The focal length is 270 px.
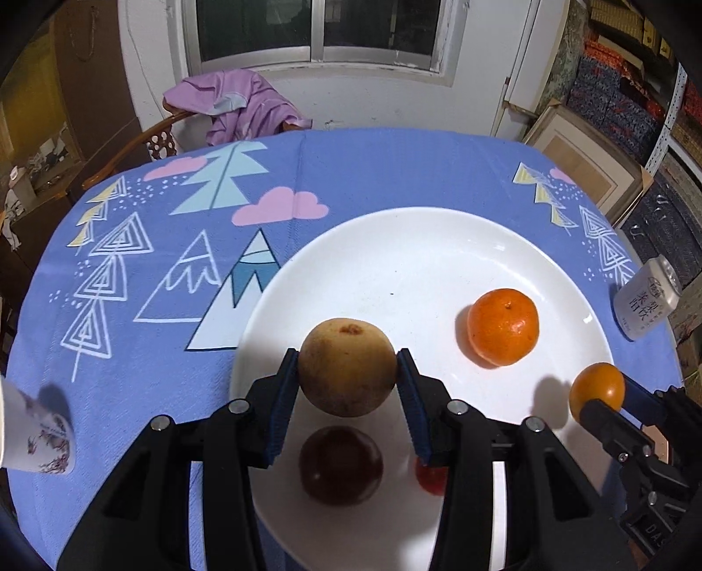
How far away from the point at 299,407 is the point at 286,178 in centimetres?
21.7

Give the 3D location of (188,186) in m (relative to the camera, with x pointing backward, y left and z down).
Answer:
(-0.250, 0.177, -0.116)

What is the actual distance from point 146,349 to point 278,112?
67.0cm

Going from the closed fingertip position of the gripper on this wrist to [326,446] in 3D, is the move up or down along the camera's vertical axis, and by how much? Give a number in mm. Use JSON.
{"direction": "down", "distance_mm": 29}

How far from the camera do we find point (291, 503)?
0.302 ft

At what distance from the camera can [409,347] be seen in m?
0.16

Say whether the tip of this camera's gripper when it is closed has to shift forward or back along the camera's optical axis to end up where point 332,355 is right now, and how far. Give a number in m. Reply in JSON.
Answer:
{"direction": "back", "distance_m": 0.031}

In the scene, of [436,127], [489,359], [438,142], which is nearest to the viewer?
[489,359]

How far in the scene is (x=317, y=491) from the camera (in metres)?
0.09

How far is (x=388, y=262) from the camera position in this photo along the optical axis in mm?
184

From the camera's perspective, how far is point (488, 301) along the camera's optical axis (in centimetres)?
14.1

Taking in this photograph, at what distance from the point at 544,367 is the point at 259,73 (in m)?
1.23

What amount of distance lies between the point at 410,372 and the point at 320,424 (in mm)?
63

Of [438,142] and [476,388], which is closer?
[476,388]

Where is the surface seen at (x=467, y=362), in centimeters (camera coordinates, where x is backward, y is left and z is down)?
(-15.6, -7.7, 4.7)

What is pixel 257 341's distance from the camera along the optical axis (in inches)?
5.06

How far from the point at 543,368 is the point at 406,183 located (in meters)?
0.22

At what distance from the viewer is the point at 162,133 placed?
0.64 meters

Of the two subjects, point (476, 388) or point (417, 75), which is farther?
point (417, 75)

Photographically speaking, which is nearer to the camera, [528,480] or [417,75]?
[528,480]

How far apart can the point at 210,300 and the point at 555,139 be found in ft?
4.68

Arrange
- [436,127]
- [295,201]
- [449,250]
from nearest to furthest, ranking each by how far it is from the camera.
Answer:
[449,250] → [295,201] → [436,127]

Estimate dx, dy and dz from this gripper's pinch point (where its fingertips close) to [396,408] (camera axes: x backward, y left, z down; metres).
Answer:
(-0.009, -0.028, 0.032)

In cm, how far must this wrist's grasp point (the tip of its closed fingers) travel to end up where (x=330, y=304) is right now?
4.4

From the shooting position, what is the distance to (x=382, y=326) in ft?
0.55

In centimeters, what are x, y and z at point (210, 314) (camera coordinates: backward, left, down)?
(-17.2, 9.5, 1.8)

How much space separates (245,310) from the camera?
0.18m
